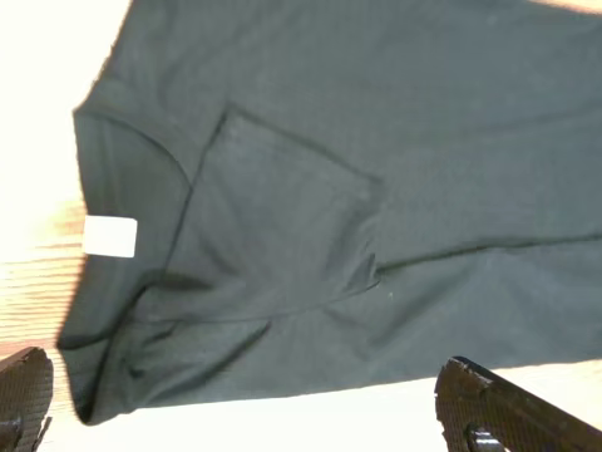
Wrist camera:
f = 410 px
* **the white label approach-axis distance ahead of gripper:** 19.8 cm.
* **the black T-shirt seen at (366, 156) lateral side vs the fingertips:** Right.
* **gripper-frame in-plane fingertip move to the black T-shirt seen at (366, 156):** Right 10.0 cm; down 2.5 cm.
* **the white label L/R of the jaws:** Left.
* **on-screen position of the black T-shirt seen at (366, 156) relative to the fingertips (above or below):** Above.
